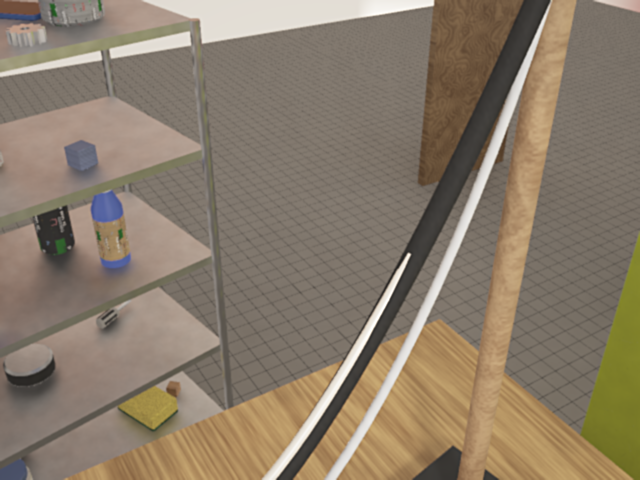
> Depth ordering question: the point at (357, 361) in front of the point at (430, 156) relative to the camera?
yep
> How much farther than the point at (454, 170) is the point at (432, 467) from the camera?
It's 24.1 cm deeper.
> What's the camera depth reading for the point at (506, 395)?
Estimated at 65.6 cm.
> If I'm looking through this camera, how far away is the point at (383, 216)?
It's 260.5 cm away.
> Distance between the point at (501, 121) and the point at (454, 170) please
Straight line: 3.8 cm.
